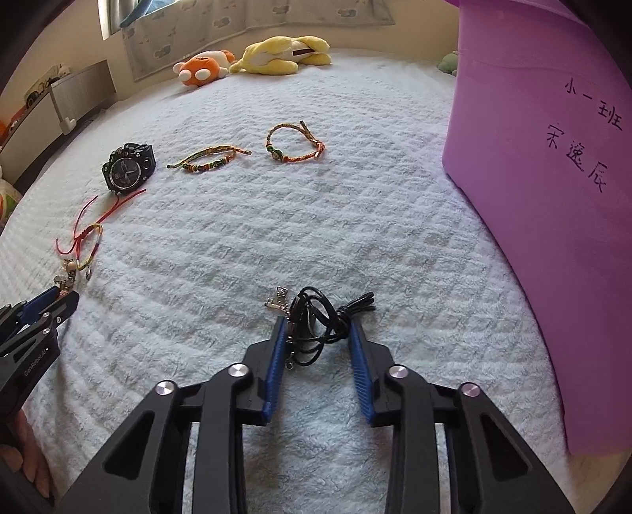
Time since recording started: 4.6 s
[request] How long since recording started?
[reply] 4.6 s
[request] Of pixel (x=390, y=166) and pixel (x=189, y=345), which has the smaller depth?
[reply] pixel (x=189, y=345)
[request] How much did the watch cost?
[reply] The photo doesn't show the watch's price, so I can't tell.
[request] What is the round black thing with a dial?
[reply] It is a black wristwatch.
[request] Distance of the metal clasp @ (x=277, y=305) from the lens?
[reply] 4.9 in
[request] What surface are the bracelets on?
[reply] A white quilted bed cover
